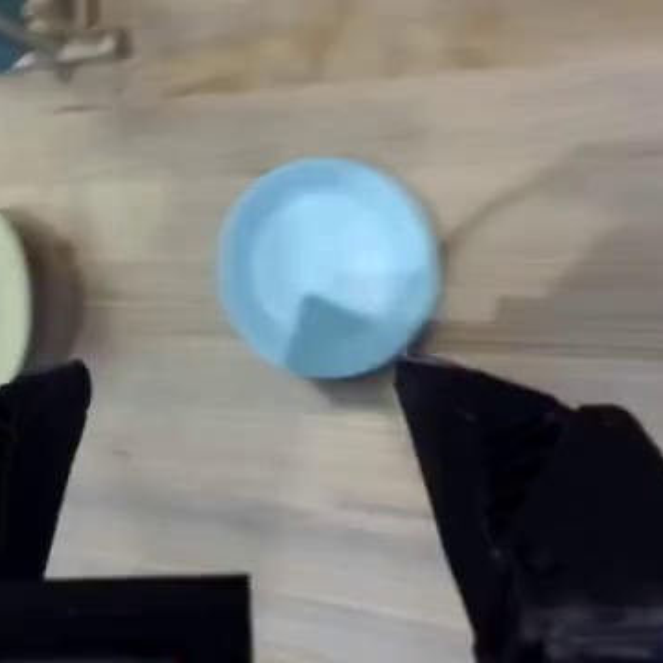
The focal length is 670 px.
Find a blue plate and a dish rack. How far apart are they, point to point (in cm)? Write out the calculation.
Blue plate: pixel (328, 264), depth ≈ 34.8 cm
Dish rack: pixel (34, 28), depth ≈ 36.7 cm
Difference in the image plane ≈ 20.5 cm
Depth difference = 36.7 - 34.8 = 1.9 cm
Distance = sqrt(difference in the image plane^2 + depth difference^2) = sqrt(20.5^2 + 1.9^2) = 20.6 cm
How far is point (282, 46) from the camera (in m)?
0.353
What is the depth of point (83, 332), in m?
0.415
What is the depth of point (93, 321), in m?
0.411
